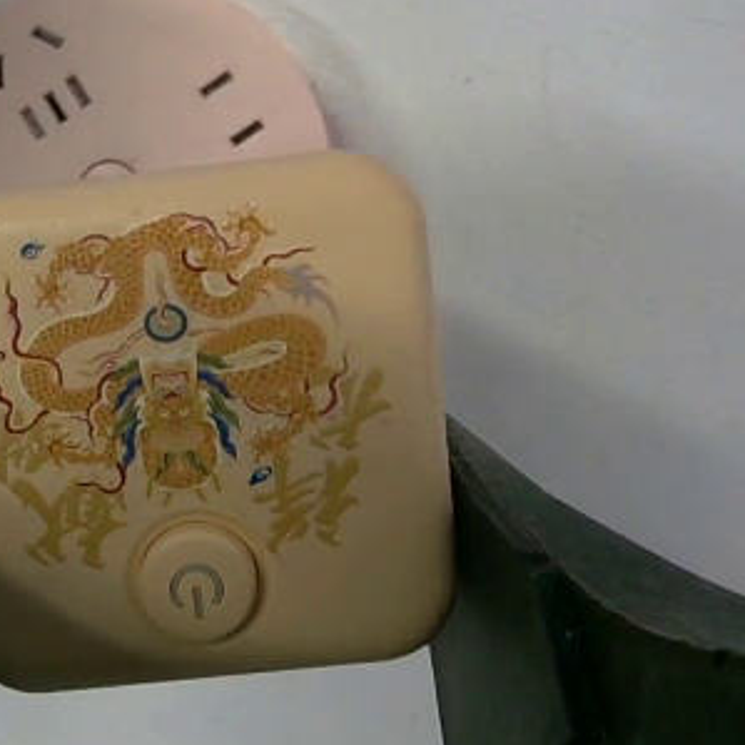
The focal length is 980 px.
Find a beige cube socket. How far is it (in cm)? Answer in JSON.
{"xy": [180, 370], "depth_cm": 10.1}
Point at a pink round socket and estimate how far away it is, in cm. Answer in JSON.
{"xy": [113, 71], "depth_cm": 21.7}
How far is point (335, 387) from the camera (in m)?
0.102
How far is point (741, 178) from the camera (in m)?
0.226
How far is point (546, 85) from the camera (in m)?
0.231
